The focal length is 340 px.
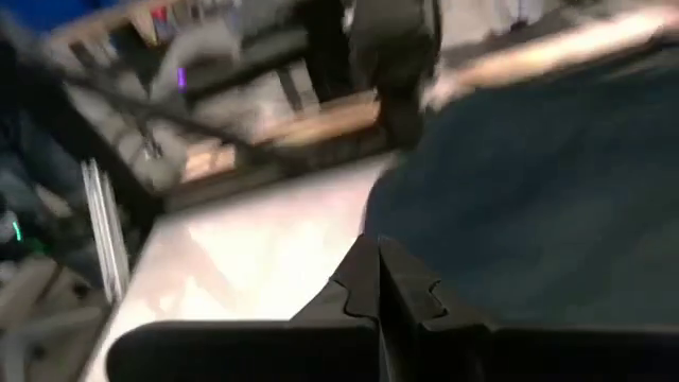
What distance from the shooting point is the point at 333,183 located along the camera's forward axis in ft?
1.29

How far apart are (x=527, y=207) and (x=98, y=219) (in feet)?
1.48

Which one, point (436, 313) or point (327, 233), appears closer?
point (436, 313)

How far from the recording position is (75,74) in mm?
347

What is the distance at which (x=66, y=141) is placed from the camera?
38.1cm

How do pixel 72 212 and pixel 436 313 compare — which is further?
pixel 72 212

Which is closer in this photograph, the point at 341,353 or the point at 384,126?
the point at 341,353

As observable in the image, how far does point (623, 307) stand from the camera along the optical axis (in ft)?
0.69

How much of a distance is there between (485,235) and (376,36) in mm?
215

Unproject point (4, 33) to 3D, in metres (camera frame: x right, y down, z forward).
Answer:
(-0.310, -0.148, 0.312)

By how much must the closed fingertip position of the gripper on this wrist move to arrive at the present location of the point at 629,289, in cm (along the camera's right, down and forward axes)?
(17.1, 4.1, 10.6)

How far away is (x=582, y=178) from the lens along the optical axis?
27.4 cm

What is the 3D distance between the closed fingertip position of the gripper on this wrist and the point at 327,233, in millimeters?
235

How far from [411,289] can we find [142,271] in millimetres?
402

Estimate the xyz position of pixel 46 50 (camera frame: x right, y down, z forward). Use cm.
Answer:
(-29.2, -14.2, 33.4)

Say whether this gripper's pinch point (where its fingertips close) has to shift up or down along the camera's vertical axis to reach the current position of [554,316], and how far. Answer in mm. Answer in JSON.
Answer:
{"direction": "down", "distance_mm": 59}

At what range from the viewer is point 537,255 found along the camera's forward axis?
246mm

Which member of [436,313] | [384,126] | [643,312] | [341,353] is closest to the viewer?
[341,353]

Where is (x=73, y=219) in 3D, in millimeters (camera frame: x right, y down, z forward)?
(-390, 35, 490)

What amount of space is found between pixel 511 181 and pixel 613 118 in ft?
0.37

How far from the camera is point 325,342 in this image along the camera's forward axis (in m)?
0.03

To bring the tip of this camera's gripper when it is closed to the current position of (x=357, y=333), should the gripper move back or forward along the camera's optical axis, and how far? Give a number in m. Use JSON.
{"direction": "back", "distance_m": 0.075}

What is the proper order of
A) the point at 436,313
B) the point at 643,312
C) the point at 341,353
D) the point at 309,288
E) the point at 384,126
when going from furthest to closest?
the point at 384,126 > the point at 309,288 > the point at 643,312 > the point at 436,313 > the point at 341,353

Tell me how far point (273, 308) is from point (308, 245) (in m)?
0.07

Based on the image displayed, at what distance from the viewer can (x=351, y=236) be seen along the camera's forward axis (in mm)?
330

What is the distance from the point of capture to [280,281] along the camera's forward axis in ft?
1.03

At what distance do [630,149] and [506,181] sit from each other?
0.10m
